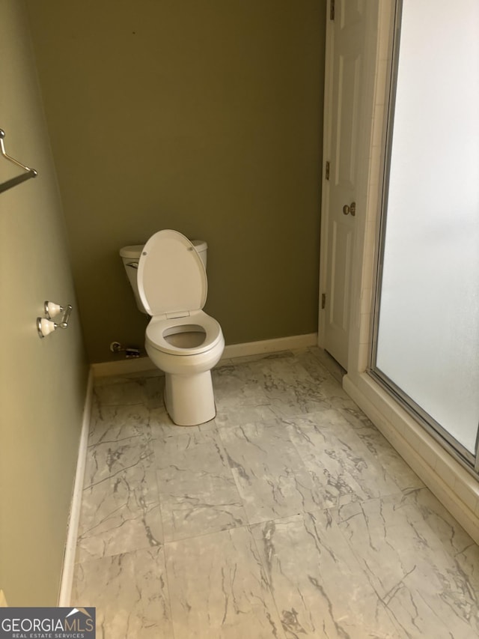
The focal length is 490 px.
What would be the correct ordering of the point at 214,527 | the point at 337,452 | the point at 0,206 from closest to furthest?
1. the point at 0,206
2. the point at 214,527
3. the point at 337,452

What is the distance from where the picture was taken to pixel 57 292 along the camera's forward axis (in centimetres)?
212

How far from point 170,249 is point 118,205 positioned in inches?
15.6

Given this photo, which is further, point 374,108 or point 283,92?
point 283,92

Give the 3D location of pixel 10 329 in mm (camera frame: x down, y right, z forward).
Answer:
(28, -608, 1297)

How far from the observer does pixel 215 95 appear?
101 inches

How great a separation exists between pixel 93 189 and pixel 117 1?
886 millimetres

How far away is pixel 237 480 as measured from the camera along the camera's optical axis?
206 cm

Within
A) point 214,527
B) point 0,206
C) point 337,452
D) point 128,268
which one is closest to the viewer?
point 0,206

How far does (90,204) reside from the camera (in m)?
2.61

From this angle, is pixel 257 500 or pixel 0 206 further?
pixel 257 500

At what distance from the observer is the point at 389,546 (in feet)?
5.62

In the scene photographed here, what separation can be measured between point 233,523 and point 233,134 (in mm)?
1954

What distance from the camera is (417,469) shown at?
6.65 ft

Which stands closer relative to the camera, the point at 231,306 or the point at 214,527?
the point at 214,527

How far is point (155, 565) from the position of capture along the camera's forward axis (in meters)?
1.69

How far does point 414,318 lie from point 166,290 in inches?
49.2

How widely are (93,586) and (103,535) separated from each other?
22cm

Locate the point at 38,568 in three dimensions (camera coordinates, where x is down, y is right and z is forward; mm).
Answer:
(666, -537, 1304)

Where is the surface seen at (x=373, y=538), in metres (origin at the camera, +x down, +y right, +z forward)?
(0.78, 0.48, 1.74)

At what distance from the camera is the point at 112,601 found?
61.7 inches

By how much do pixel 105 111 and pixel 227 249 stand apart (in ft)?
3.19

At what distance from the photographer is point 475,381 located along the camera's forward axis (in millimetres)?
1800
